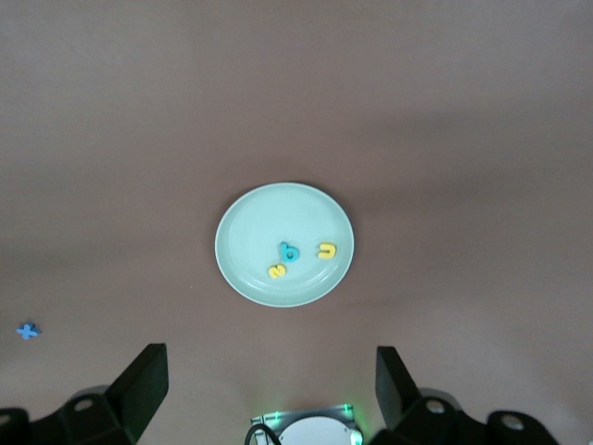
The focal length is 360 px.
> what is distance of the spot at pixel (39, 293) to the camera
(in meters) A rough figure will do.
0.54
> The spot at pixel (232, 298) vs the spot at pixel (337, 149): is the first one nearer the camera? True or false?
False
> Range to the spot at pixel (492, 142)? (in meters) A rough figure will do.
0.50
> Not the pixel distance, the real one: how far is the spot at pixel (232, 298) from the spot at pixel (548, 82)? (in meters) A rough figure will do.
0.54
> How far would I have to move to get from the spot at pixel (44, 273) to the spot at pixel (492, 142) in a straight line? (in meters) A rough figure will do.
0.68
